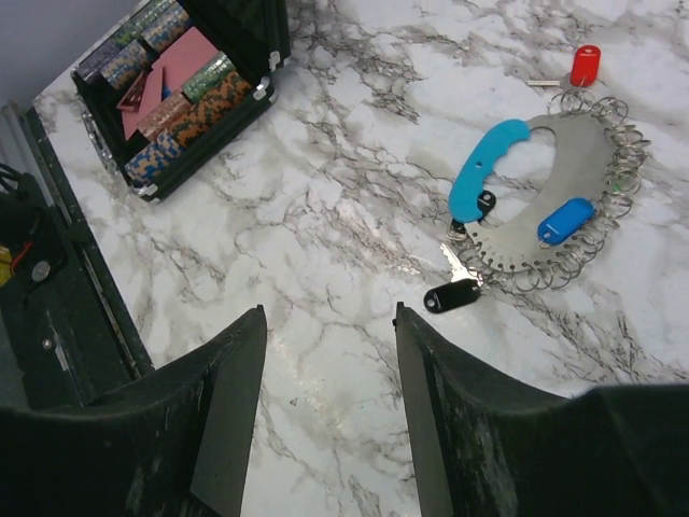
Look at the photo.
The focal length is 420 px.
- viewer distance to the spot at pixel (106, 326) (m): 0.482
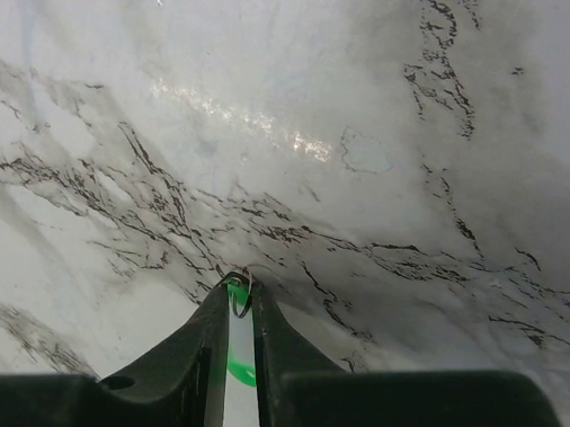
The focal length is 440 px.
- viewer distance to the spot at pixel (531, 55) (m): 0.097
